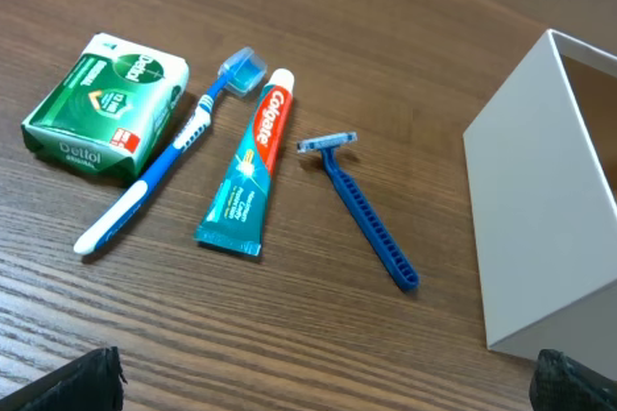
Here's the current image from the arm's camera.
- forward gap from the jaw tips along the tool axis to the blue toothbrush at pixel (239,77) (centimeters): 24
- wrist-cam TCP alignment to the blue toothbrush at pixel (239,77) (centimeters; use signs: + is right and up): [-6, 3]
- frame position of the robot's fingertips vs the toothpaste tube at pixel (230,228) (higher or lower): lower
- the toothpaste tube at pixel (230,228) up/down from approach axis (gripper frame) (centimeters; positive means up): -3
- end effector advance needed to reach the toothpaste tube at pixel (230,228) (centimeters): 13
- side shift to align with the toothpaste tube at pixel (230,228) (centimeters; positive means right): -5
